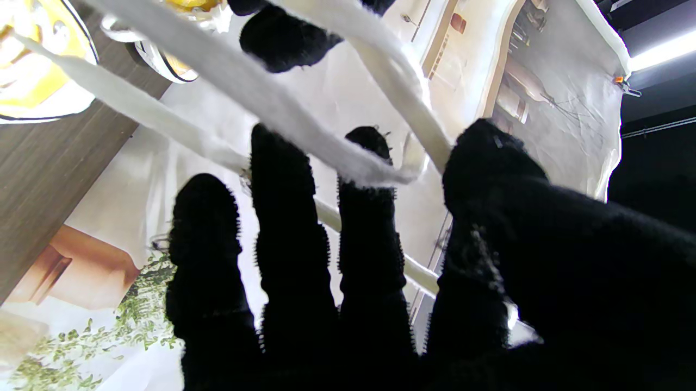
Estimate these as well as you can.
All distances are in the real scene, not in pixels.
Euclidean point [202, 96]–point [532, 55] ... 34 inches
measured depth of point [345, 118] ... 22 inches
nearer item, point [538, 141] vs point [202, 96] ... point [202, 96]
foreground pick, point [565, 36] vs point [98, 315] ... point [98, 315]
point [532, 55] distance from lens ... 33 inches
